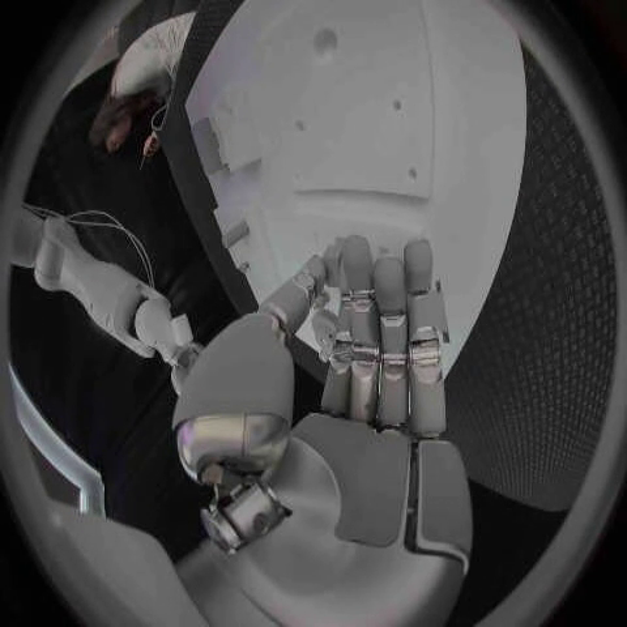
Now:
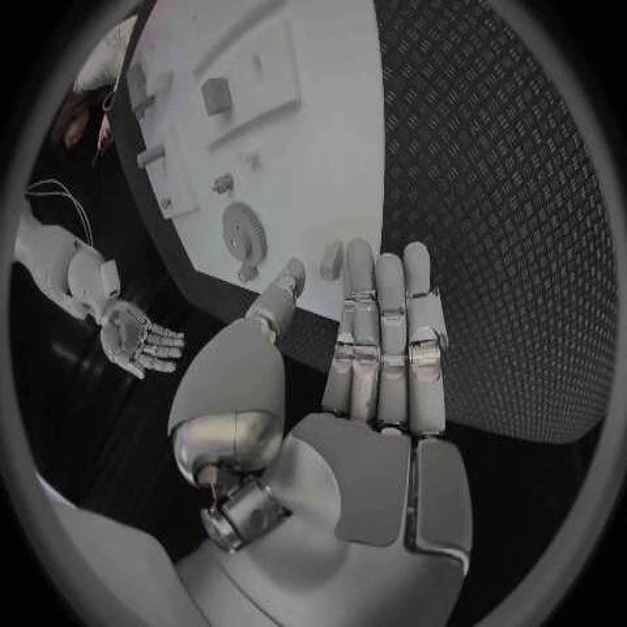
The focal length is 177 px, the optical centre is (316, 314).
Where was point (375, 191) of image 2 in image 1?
[446, 366]
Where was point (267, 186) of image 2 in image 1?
hidden
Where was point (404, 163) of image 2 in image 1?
[469, 359]
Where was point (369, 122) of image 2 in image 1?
[457, 335]
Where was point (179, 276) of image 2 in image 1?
[237, 299]
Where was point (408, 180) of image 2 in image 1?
[468, 367]
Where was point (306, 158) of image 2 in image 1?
hidden
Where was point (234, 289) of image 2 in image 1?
[303, 343]
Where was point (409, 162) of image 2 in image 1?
[473, 360]
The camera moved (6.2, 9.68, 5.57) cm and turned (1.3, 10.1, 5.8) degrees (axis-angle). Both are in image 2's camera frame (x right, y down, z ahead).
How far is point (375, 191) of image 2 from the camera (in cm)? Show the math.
Match in image 1: (446, 366)
Lens distortion: too large to triangulate
Estimated depth ≈ 10.3 cm
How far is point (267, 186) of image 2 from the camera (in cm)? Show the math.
Match in image 1: hidden, so can't triangulate
Estimated depth ≈ 13.7 cm
